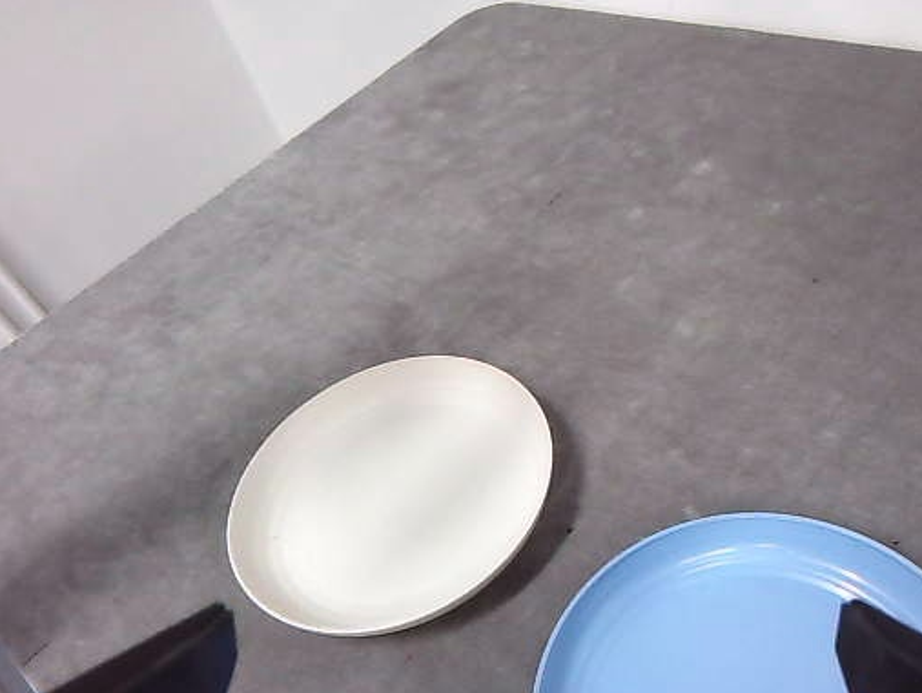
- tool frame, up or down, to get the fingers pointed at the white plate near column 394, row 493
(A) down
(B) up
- A
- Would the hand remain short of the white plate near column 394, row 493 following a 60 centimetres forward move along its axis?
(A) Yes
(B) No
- B
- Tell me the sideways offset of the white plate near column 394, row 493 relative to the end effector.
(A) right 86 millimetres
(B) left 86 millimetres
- B
